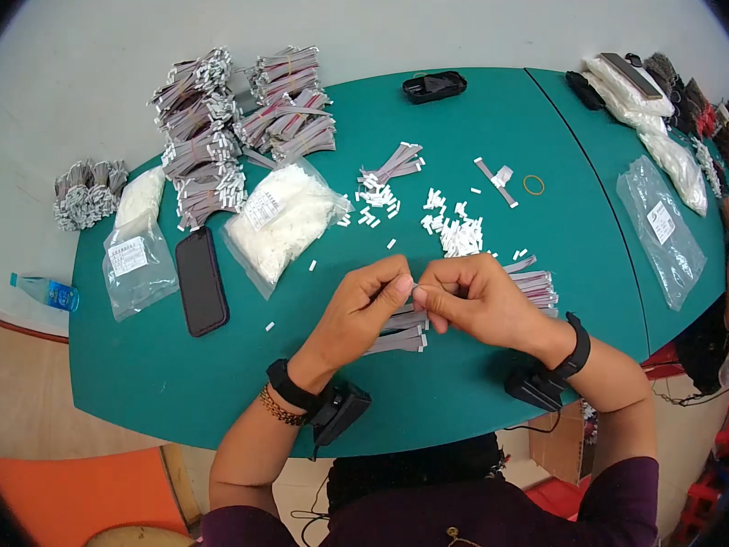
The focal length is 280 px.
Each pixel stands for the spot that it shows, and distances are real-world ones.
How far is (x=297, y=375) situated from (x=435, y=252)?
212 mm

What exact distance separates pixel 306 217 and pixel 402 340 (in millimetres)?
193

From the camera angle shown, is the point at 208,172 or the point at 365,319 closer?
the point at 365,319

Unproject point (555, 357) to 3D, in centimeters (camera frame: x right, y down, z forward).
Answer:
(16.8, 7.5, 19.7)

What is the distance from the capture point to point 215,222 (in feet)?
1.268

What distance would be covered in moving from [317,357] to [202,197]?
296 mm

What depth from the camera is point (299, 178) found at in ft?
1.197

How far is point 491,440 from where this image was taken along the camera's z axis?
0.410 m

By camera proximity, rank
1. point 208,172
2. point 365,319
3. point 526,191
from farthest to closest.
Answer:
1. point 208,172
2. point 526,191
3. point 365,319

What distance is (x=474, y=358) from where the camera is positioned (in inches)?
11.29

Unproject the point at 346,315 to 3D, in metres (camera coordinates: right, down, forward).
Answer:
(-0.014, 0.033, 0.218)

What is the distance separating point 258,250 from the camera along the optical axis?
327 millimetres

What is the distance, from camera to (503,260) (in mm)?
316

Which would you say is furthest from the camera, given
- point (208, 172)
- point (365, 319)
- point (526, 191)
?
point (208, 172)

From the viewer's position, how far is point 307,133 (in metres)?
0.370

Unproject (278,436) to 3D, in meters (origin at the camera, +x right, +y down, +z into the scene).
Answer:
(-0.085, 0.162, 0.235)

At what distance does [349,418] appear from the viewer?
0.248 m

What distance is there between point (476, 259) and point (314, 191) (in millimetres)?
237

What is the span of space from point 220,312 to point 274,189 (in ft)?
0.605

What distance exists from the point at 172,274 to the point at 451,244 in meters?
0.424

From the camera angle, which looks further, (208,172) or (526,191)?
(208,172)

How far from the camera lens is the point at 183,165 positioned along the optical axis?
0.338 meters
